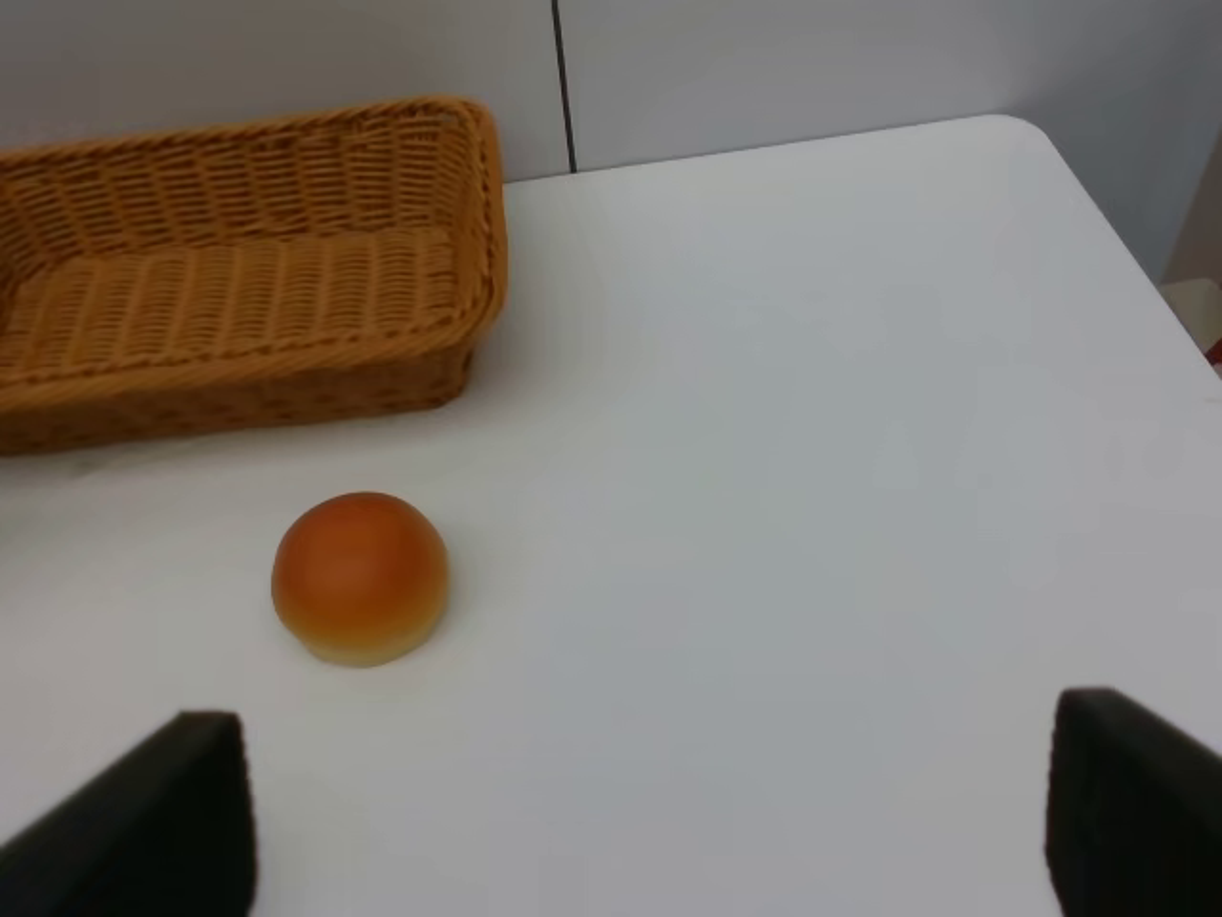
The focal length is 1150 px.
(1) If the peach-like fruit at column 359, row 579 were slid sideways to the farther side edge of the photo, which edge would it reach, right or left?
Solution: Right
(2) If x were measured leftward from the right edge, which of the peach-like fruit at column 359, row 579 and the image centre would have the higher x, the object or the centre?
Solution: The object
